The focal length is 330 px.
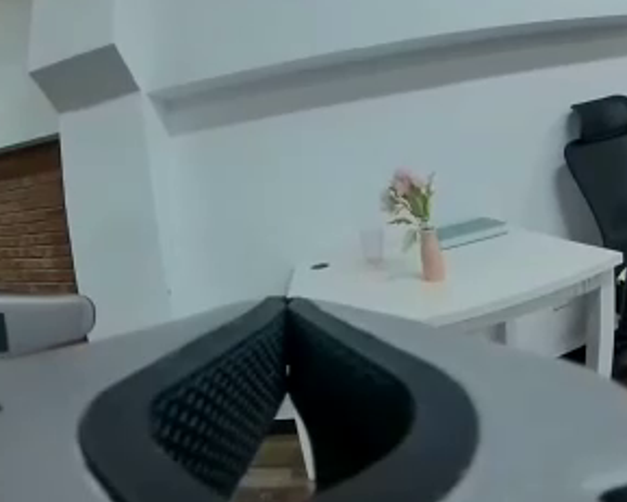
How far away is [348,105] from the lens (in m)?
1.154

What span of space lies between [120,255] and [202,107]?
25.86 inches

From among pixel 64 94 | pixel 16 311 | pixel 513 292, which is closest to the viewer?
pixel 16 311

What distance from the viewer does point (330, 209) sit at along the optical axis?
123.2 centimetres

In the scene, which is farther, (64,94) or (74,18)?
(64,94)

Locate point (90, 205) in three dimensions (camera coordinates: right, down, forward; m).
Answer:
(-0.838, -0.125, 1.081)

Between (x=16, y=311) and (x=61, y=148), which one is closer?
(x=16, y=311)

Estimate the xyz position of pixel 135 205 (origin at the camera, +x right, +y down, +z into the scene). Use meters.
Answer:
(-0.629, -0.133, 1.068)

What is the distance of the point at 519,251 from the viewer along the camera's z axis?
888 mm

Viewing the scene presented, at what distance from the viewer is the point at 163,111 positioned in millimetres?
1144

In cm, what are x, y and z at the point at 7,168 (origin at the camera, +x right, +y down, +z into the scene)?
(-158.4, -30.6, 126.7)

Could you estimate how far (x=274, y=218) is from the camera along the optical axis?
1246mm

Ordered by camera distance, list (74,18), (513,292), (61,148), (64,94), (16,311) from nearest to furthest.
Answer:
(16,311), (513,292), (74,18), (64,94), (61,148)

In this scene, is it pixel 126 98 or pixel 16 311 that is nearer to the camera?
pixel 16 311

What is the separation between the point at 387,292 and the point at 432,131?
686mm

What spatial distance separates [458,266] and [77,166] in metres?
1.363

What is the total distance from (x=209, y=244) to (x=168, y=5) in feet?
3.185

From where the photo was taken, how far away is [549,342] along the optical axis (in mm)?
1353

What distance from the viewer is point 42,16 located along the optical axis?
786 mm

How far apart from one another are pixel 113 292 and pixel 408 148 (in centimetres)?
123.5

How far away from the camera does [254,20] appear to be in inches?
37.39

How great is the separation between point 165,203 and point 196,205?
0.450 ft

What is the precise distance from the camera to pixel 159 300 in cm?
113.2
